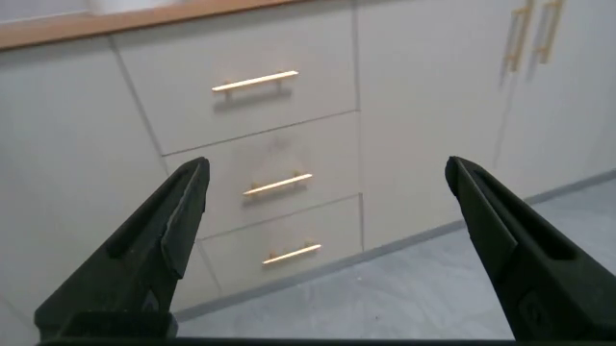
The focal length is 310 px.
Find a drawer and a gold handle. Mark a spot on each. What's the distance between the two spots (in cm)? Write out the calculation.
Drawer: at (185, 58), depth ≈ 52.6 cm
Gold handle: at (274, 77), depth ≈ 57.6 cm
Offset across the image ≈ 14.7 cm
Depth offset = 57.6 - 52.6 = 5.0 cm
Distance = √(offset across the image² + depth offset²) = √(14.7² + 5.0²) = 15.5 cm
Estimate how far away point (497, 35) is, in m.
0.70
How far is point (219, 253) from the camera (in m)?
0.78
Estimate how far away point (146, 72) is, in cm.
51.9
